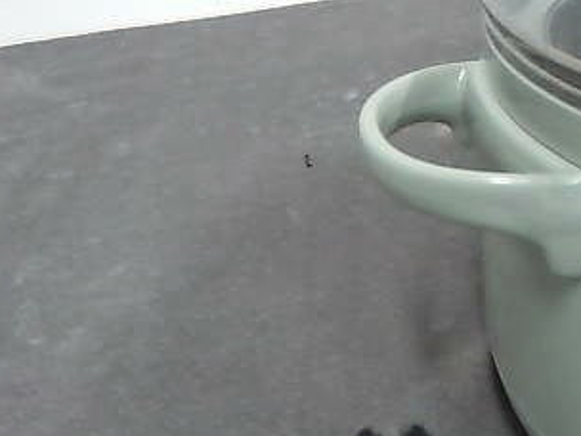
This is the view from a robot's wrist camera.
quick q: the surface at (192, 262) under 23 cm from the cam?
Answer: nope
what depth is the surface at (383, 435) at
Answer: 29.1 cm
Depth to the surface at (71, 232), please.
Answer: 45.5 cm
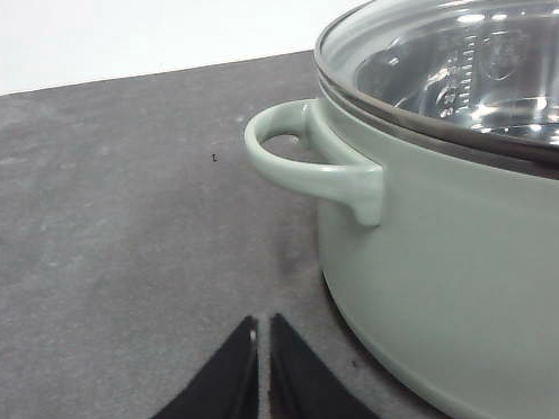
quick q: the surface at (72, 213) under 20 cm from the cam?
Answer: nope
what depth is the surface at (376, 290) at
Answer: 20.9 cm
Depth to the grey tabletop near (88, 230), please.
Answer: 39.4 cm
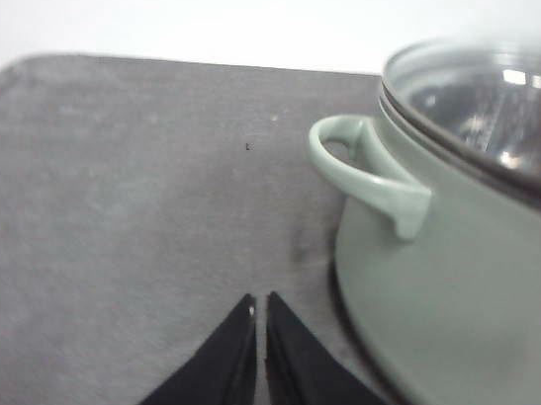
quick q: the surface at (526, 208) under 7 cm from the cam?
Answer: nope
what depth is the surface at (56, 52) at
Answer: 68.8 cm
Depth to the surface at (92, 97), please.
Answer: 55.6 cm
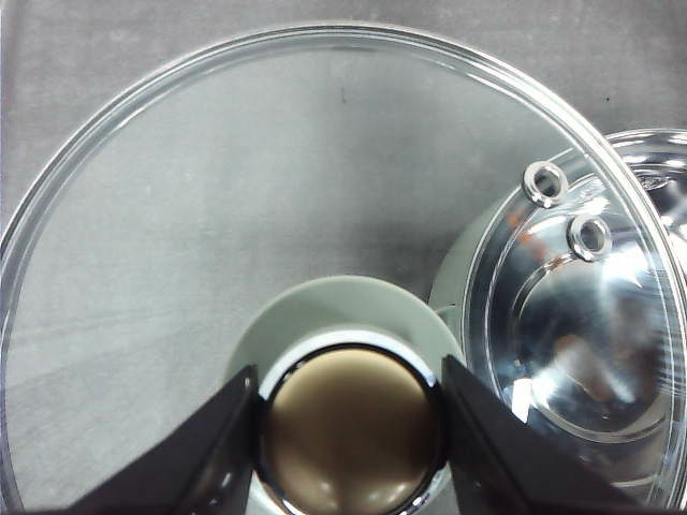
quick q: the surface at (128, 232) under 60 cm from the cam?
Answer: yep
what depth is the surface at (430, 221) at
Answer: 42.1 cm
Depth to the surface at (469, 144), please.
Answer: 43.4 cm
